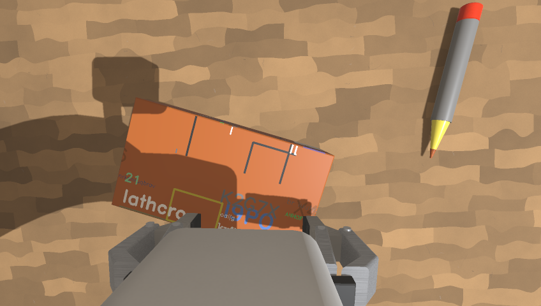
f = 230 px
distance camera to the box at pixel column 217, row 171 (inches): 7.0
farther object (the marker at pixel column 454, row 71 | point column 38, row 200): point column 38, row 200
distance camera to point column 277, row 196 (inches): 7.0
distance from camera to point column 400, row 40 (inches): 9.1
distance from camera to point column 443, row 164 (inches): 9.5
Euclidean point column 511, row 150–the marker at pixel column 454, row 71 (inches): 4.1
